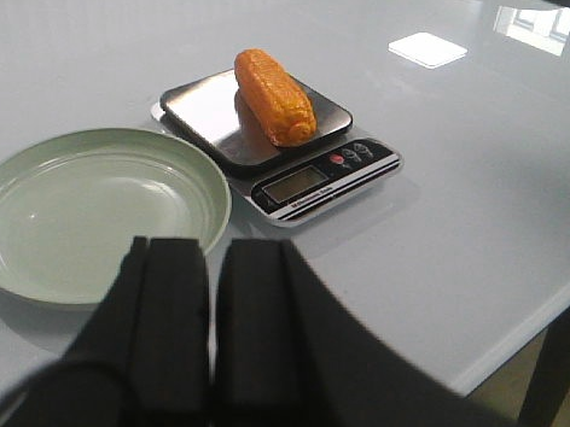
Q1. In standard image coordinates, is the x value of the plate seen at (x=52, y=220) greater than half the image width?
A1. No.

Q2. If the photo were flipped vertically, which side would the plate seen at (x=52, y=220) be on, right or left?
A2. Left.

